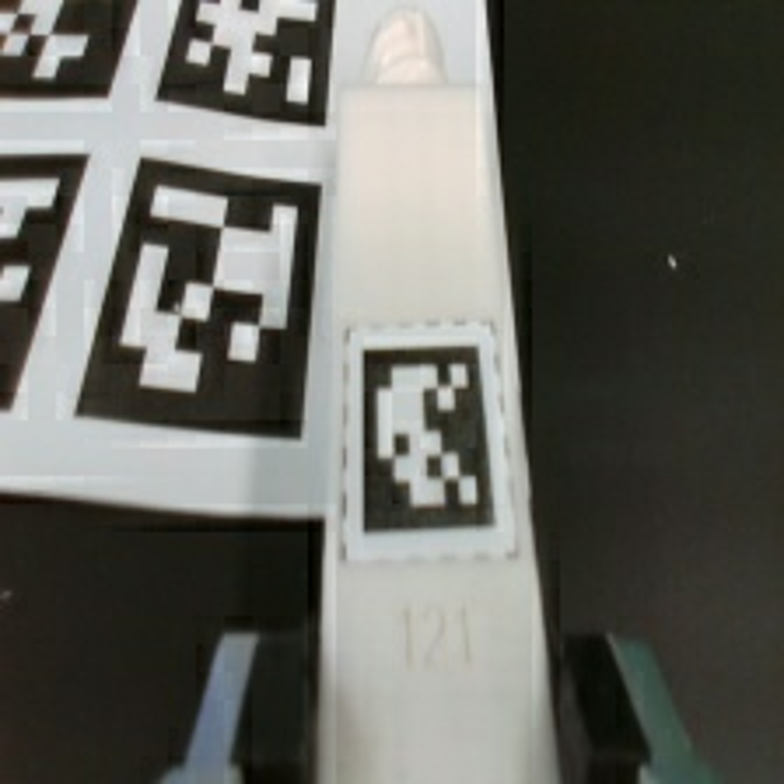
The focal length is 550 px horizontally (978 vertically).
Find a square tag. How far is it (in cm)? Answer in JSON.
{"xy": [425, 432], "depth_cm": 8.6}
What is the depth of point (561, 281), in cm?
14.3
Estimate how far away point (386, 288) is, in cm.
8.4
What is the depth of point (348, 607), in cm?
7.3
